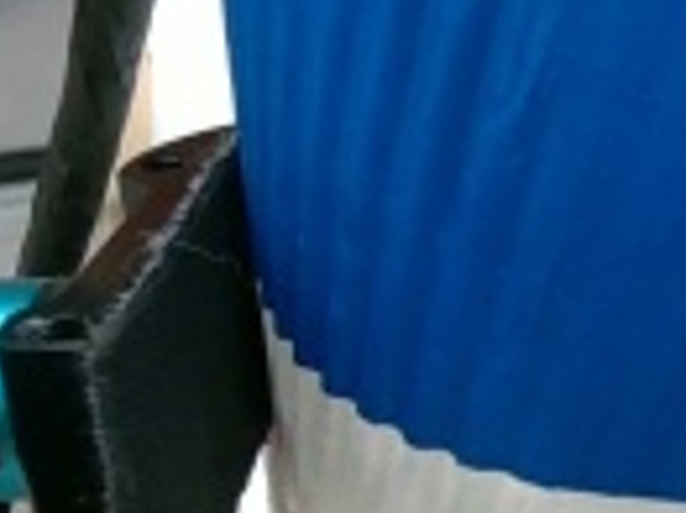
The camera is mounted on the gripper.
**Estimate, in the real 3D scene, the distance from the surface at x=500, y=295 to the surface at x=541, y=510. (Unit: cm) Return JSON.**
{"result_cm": 1.6}

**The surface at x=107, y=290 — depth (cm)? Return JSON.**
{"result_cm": 8.5}

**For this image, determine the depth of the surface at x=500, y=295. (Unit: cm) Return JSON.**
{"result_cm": 7.3}

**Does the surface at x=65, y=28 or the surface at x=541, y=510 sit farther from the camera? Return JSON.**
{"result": "surface at x=65, y=28"}

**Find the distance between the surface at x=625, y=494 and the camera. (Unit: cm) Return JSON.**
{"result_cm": 7.4}

